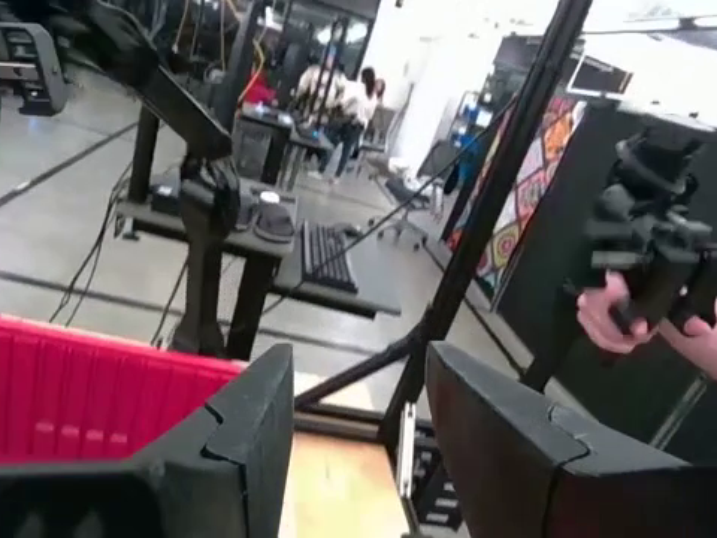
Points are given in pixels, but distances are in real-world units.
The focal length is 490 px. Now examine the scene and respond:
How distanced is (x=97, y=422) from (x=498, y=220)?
65.3 cm

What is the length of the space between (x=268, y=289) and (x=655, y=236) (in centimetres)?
97.5

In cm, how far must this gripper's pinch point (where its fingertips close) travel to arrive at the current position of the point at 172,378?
57.8

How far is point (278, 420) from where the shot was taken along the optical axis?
0.078 m

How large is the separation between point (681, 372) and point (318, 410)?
97.67 inches

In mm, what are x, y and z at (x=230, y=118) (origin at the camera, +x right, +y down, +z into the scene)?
(-314, -366, 1159)

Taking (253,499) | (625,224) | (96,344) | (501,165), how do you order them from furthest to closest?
1. (501,165)
2. (96,344)
3. (625,224)
4. (253,499)

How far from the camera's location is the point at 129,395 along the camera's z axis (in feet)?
2.007

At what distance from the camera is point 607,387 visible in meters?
3.066

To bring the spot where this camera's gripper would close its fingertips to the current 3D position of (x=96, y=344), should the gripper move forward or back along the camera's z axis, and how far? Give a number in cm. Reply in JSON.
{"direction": "forward", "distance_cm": 47.2}

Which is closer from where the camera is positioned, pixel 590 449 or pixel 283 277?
pixel 590 449

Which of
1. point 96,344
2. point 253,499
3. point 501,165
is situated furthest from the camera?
point 501,165

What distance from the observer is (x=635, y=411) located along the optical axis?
111.82 inches

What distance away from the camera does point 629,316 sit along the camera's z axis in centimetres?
48.1

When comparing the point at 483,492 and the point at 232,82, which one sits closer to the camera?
the point at 483,492

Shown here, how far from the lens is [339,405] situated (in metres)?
0.940

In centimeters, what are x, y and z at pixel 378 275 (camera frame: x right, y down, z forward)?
(5.8, 2.1, 153.1)

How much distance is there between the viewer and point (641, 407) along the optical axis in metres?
2.806

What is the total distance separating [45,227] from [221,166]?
10.227ft

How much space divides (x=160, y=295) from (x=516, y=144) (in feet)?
8.400

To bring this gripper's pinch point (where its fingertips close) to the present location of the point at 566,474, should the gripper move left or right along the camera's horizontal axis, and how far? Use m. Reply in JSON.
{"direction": "right", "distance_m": 0.024}

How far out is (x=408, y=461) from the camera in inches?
33.35

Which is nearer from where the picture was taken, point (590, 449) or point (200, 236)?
point (590, 449)

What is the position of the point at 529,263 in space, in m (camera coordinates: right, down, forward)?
(1.305, -0.040, 3.859)

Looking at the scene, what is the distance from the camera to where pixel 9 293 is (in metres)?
2.358

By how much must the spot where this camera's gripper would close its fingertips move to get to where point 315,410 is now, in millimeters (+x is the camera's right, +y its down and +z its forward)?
(-84, 248, 804)

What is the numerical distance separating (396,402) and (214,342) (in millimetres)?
348
